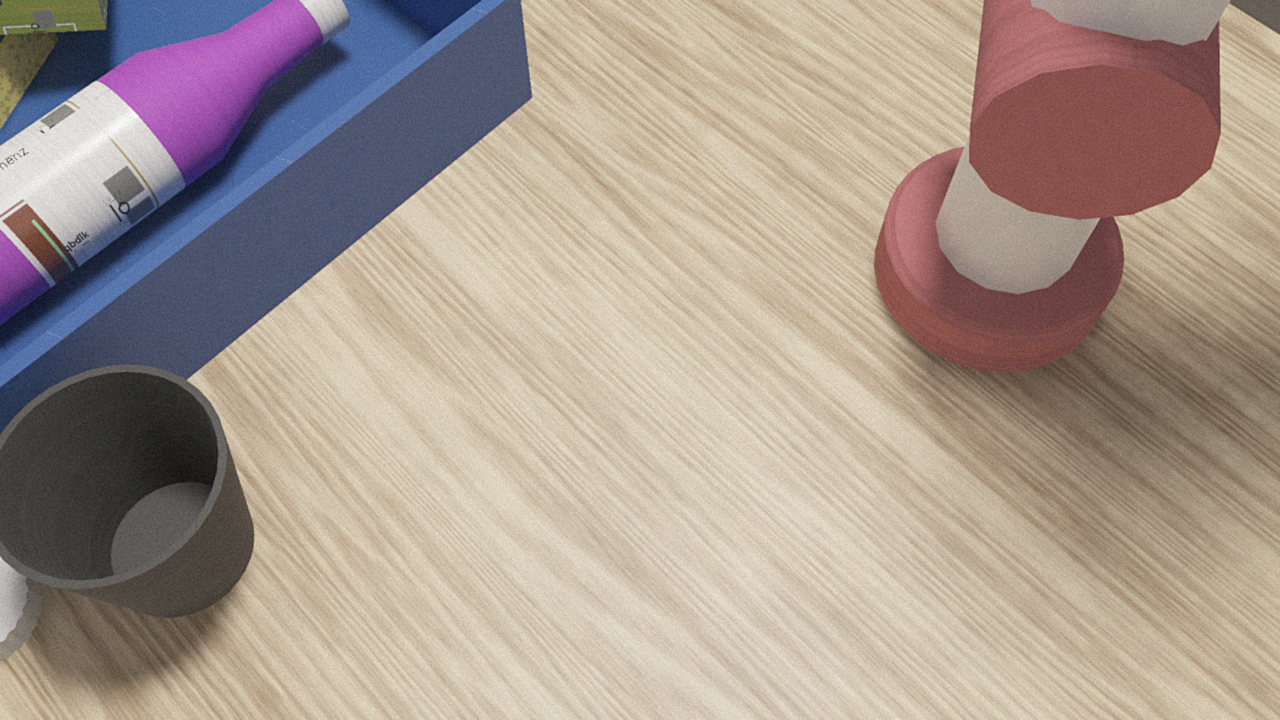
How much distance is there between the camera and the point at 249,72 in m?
0.560

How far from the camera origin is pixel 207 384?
20.85 inches

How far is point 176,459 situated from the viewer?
0.489 meters

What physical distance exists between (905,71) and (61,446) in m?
0.435

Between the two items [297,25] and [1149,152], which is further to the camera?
[297,25]

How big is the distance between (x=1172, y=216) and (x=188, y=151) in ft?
1.530

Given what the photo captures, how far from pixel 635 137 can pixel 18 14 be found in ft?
0.973

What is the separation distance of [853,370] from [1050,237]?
0.105 metres

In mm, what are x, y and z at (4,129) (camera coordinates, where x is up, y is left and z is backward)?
(116, 318, -593)

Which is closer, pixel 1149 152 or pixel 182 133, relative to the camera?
pixel 1149 152

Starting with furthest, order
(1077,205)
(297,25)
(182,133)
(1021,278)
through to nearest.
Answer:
1. (297,25)
2. (182,133)
3. (1021,278)
4. (1077,205)

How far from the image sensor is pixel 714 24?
2.071 feet

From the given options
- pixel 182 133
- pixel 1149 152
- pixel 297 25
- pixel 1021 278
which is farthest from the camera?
pixel 297 25

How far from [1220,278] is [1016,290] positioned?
0.121 metres

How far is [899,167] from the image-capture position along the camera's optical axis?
0.587m

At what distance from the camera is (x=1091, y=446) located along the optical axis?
51.6 cm

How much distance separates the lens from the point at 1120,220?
57.2cm

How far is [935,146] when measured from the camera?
0.593 meters

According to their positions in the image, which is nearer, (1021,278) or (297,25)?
(1021,278)

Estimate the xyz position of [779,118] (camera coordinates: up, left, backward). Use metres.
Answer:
(0.123, -0.071, -0.601)

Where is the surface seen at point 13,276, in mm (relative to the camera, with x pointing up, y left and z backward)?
(36, 269, -508)

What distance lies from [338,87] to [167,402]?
0.219 m

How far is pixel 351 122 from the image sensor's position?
0.508 meters
